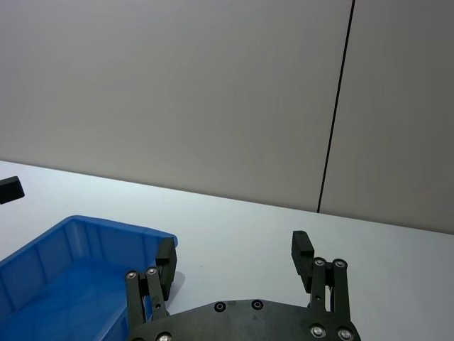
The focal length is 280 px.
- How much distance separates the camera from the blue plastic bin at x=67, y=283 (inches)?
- 15 inches.
